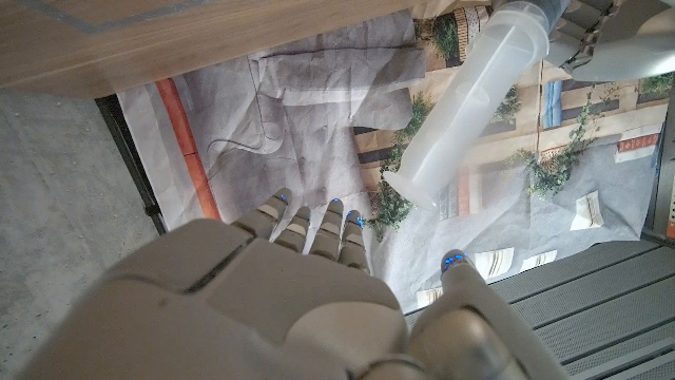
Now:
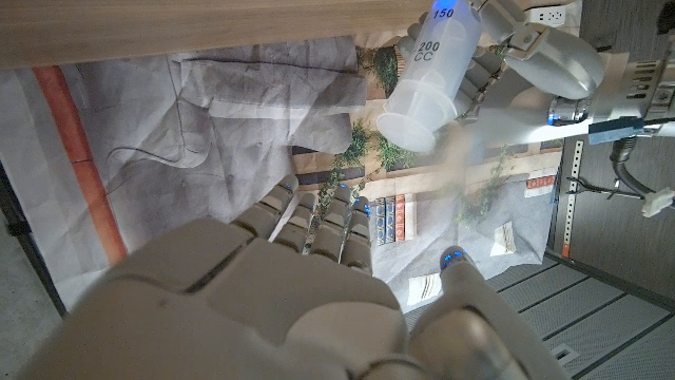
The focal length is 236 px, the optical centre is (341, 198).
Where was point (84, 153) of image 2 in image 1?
[192, 147]
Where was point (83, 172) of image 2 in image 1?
[192, 163]
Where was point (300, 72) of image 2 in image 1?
[359, 54]
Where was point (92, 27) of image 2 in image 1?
[202, 39]
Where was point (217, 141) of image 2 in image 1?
[290, 128]
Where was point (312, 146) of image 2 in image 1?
[373, 124]
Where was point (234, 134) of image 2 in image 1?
[304, 120]
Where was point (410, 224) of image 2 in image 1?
[475, 197]
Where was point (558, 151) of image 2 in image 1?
[662, 104]
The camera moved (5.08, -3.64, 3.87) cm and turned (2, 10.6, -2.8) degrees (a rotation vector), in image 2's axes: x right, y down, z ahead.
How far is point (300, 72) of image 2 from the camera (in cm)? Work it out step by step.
In image 1: (359, 54)
Lens distortion: small, but non-square pixels can throw off triangulation
Depth ≈ 58.1 cm
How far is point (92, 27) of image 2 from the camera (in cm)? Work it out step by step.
In image 1: (202, 39)
Lens distortion: small, but non-square pixels can throw off triangulation
Depth ≈ 35.3 cm
